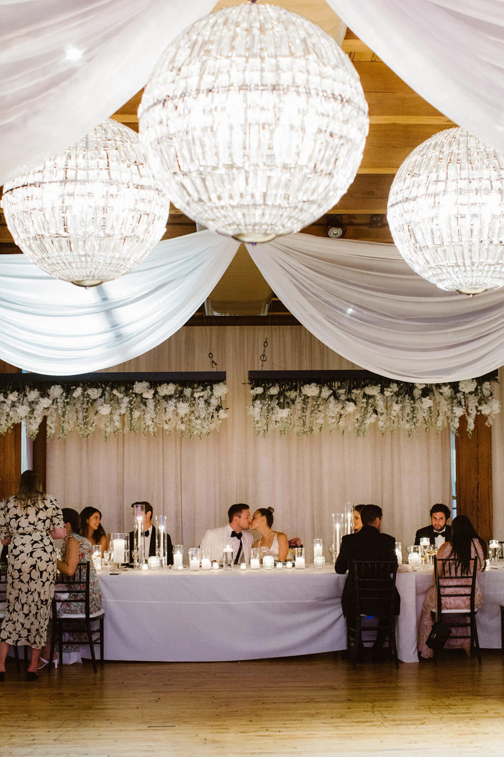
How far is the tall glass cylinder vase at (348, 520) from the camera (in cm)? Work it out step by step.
Opposite edges: (349, 502), (348, 534)
Real size ≈ 30.4 cm
Size in pixels = √((349 − 348)² + (534 − 502)²) = 32 px
Focal length ≈ 760 px
Depth = focal length × real size / size in pixels = 760 × 30.4 / 32 = 722.0 cm
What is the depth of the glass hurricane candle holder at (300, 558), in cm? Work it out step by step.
Opposite edges: (300, 547), (300, 569)
Real size ≈ 19.5 cm
Size in pixels = 569 − 547 = 22 px
Depth = focal length × real size / size in pixels = 760 × 19.5 / 22 = 673.6 cm
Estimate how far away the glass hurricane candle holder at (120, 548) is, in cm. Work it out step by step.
Opposite edges: (117, 532), (117, 569)
Real size ≈ 32.5 cm
Size in pixels = 569 − 532 = 37 px
Depth = focal length × real size / size in pixels = 760 × 32.5 / 37 = 667.6 cm
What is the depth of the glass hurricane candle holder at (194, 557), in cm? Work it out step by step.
Opposite edges: (194, 547), (194, 570)
Real size ≈ 19.5 cm
Size in pixels = 570 − 547 = 23 px
Depth = focal length × real size / size in pixels = 760 × 19.5 / 23 = 644.3 cm
